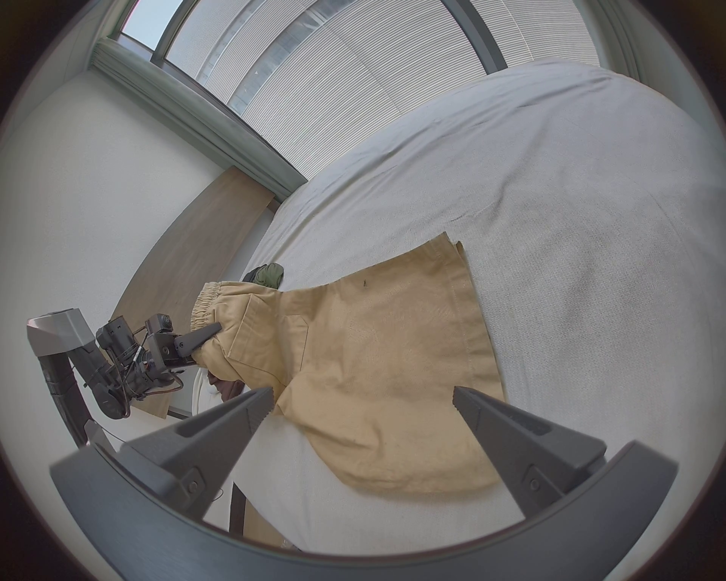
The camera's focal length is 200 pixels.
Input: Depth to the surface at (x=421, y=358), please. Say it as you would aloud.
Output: Seven inches.
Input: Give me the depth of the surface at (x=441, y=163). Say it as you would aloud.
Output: Thirteen inches.
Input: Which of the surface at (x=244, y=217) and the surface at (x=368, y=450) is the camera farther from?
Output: The surface at (x=244, y=217).
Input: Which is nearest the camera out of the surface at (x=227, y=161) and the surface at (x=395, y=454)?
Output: The surface at (x=395, y=454).
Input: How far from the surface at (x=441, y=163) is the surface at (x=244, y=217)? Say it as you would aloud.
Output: Forty-seven inches.
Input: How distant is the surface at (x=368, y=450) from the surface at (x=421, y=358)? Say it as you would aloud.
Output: Four inches.
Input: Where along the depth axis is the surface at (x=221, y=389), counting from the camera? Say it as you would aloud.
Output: Sixteen inches.
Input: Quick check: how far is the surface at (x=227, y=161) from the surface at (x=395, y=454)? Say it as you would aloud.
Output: Sixty-six inches.
